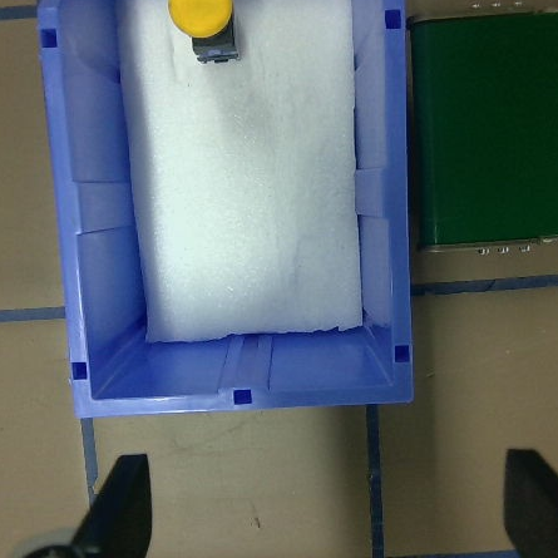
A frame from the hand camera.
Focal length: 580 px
side shift to align with the yellow cap: Left: 5.9 cm.
measured depth of the yellow cap: 34.2 cm.
fingers-to-yellow cap vertical offset, tool frame: Up: 18.8 cm.
